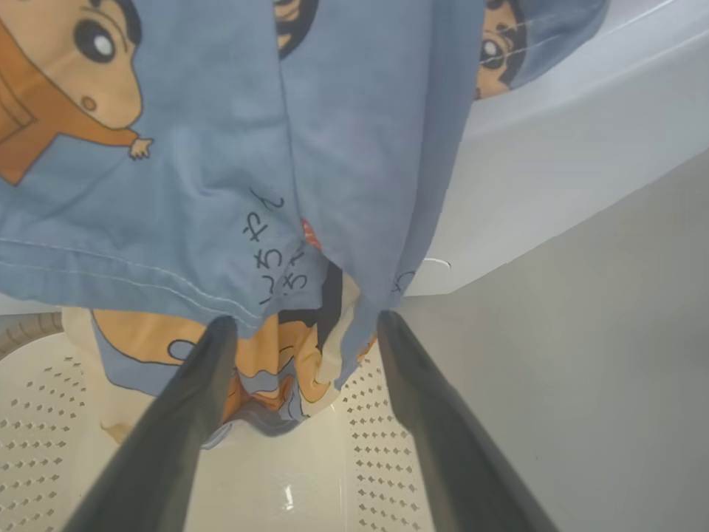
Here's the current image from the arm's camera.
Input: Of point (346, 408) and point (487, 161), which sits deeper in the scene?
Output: point (346, 408)
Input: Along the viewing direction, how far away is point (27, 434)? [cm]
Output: about 21.9cm
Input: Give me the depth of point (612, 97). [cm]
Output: about 19.8cm
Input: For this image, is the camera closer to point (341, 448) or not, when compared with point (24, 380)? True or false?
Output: false
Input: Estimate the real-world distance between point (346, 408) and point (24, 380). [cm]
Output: about 24.1cm
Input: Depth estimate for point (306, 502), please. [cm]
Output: about 30.5cm
